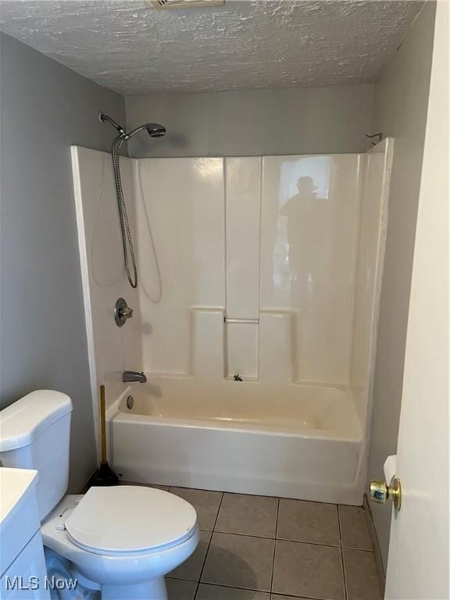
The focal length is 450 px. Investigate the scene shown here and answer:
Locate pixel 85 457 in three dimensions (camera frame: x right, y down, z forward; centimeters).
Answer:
(-75, 84, 241)

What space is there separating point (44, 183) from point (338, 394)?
2.01m

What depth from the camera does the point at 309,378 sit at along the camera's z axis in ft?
9.70

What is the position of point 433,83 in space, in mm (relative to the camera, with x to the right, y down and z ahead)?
(369, -383, 798)

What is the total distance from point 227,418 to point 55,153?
1898 mm

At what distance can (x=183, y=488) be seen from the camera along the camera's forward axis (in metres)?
2.51

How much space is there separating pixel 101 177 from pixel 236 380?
151cm

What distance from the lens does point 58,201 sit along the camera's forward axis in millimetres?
2066

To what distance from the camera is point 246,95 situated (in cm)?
267

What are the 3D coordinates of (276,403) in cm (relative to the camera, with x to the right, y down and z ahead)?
(34, 68, 294)

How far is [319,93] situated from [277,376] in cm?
174

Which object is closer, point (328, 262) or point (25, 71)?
point (25, 71)

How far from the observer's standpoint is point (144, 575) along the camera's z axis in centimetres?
155

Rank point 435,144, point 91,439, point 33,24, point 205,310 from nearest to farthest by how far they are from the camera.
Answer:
point 435,144, point 33,24, point 91,439, point 205,310

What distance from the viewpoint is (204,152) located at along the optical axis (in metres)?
2.80

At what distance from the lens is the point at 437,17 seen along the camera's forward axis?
31.0 inches

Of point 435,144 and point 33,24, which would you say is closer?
point 435,144

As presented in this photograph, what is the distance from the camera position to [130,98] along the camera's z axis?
278 centimetres

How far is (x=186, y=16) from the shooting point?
1483mm

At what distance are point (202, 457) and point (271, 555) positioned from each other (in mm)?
603

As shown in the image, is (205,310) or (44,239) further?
(205,310)

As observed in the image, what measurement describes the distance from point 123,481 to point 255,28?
2308 mm

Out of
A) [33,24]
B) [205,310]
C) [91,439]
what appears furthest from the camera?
[205,310]
